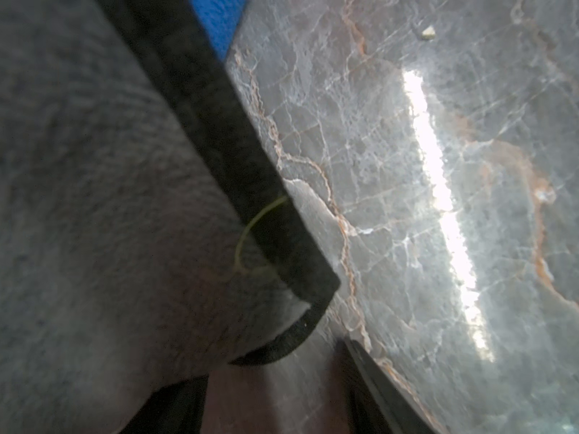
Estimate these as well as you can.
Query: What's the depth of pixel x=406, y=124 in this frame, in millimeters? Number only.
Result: 97
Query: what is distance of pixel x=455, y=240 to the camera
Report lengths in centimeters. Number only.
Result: 9.4
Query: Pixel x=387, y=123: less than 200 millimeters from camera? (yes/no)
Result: Yes.
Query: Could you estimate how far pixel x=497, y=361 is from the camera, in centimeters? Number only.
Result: 9.2
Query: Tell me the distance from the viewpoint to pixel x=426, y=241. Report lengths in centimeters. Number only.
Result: 9.5
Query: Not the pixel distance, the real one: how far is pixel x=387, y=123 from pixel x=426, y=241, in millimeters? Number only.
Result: 45
